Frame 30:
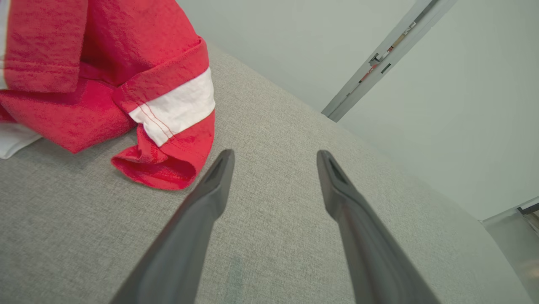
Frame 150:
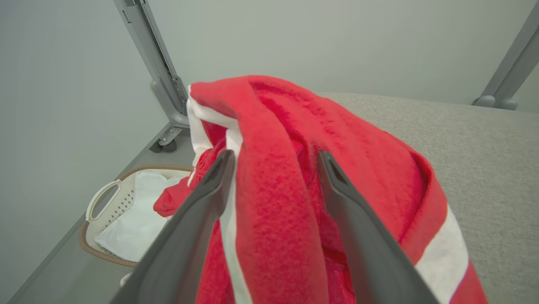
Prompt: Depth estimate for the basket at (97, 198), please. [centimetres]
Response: 48.9 cm

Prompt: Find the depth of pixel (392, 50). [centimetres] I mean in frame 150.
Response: 50.5 cm

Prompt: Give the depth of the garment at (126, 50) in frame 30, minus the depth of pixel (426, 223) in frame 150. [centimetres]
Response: 4.5 cm

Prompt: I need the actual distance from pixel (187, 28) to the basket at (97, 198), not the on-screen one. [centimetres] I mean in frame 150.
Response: 54.5 cm

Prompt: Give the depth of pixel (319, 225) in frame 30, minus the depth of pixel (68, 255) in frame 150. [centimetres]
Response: -25.0 cm

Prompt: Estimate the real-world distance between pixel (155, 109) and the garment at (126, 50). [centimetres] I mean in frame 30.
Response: 5.0 cm

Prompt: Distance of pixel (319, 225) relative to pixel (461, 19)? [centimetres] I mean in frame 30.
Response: 69.9 cm

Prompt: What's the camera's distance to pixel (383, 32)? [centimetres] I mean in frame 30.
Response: 57.2 cm

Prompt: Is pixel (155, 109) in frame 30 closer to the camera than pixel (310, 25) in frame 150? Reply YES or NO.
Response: YES

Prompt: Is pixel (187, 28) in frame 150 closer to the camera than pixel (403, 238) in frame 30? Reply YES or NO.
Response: NO

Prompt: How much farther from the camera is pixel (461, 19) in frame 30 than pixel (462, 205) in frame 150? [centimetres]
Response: 34.5 cm

